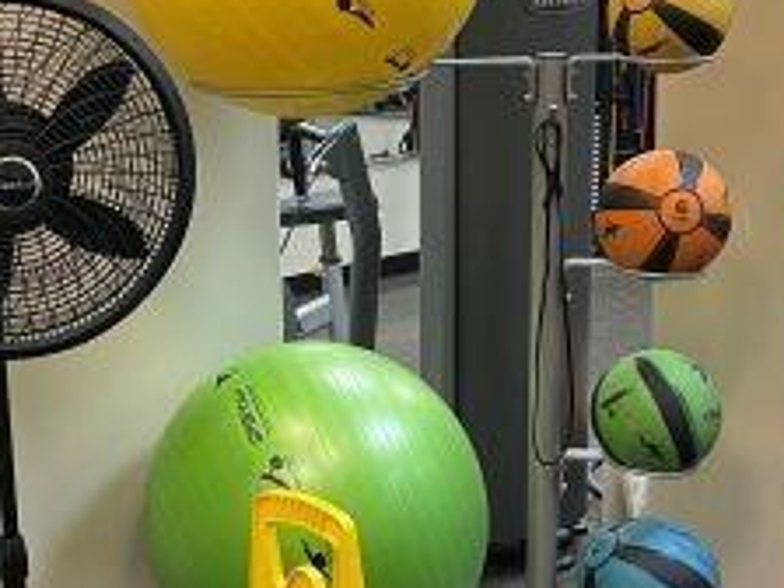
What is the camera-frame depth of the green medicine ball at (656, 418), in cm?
251.4
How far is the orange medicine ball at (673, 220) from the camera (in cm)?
236.9
